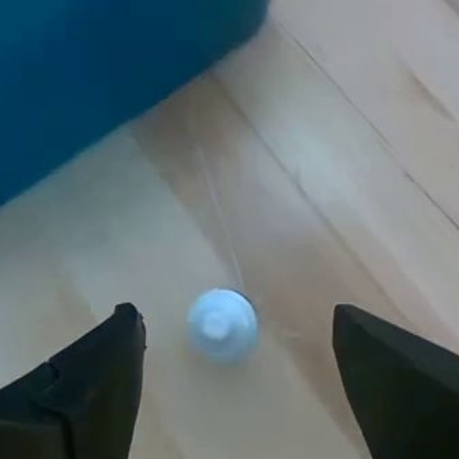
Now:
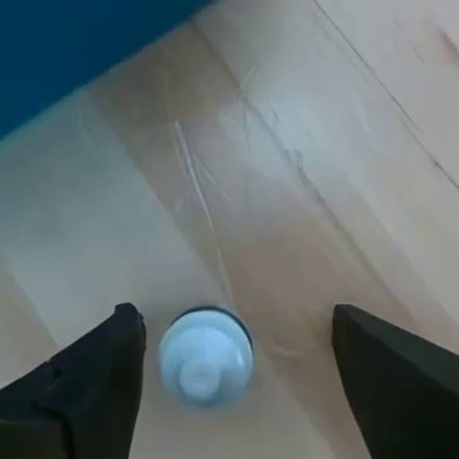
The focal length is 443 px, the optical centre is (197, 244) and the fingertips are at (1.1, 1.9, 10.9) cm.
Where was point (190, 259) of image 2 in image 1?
[212, 260]
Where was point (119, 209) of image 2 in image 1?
[154, 222]
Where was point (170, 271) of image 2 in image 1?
[196, 272]
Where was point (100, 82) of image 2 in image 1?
[138, 120]
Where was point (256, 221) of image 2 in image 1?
[266, 229]
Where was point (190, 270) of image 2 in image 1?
[211, 270]
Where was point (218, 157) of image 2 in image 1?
[233, 177]
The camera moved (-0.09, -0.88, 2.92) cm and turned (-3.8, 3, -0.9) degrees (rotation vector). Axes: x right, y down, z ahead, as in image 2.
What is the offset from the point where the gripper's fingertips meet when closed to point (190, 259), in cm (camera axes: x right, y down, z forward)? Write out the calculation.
Same point in image 1: (212, 260)
Lens distortion: small
Corrected for the turn = (212, 260) rotated by (3.8, -3, 0.9) degrees = (189, 231)
Disparity in y = 231 - 259 = -28 px
Pixels from centre = 231 - 244 = -13 px
Depth = (focal length * move down - pixels from centre * move ahead) / disparity = (443 * (-0.88) - (-13) * 2.92) / (-28) = (-389.84 - (-37.96)) / (-28) = -351.88 / (-28) = 12.6 cm
Right of the camera = (x - centre x) * depth / focal length = (190 - 197) * 12.6 / 443 = -0.2 cm
Down from the camera = (y - centre y) * depth / focal length = (259 - 244) * 12.6 / 443 = 0.4 cm
Offset = (right, down, depth) - fingertips = (-0.2, 0.4, 12.6) - (1.1, 1.9, 10.9) = (-1.3, -1.5, 1.7) cm
Between the fingers? no
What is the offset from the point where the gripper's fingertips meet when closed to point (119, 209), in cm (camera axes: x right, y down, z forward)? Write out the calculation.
Same point in image 1: (154, 222)
Lens distortion: small
Corrected for the turn = (154, 222) rotated by (3.8, -3, 0.9) degrees = (131, 191)
Disparity in y = 191 - 209 = -18 px
Pixels from centre = 191 - 244 = -53 px
Depth = (focal length * move down - pixels from centre * move ahead) / disparity = (443 * (-0.88) - (-53) * 2.92) / (-18) = (-389.84 - (-154.76)) / (-18) = -235.08 / (-18) = 13.1 cm
Right of the camera = (x - centre x) * depth / focal length = (119 - 197) * 13.1 / 443 = -2.3 cm
Down from the camera = (y - centre y) * depth / focal length = (209 - 244) * 13.1 / 443 = -1.0 cm
Offset = (right, down, depth) - fingertips = (-2.3, -1.0, 13.1) - (1.1, 1.9, 10.9) = (-3.4, -2.9, 2.2) cm
Between the fingers? no
